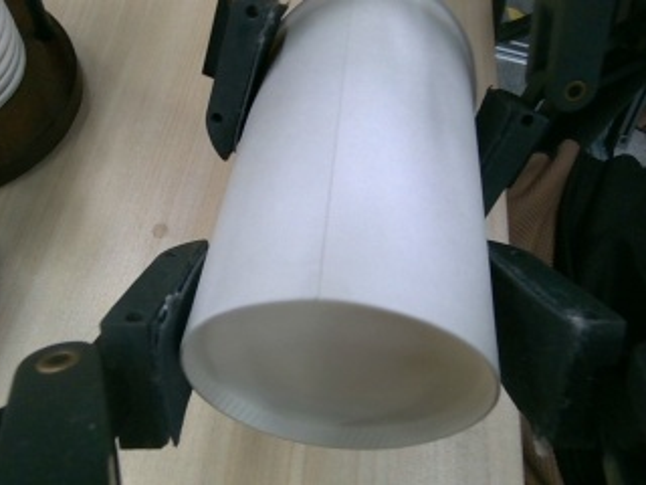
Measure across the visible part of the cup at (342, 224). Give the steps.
Actual size ≈ 4.6 cm
Edges: (217, 224), (485, 224)
Size in pixels = 485 - 217 = 268 px
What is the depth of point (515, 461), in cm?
16.0
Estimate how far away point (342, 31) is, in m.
0.086
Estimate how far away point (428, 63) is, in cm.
8.5
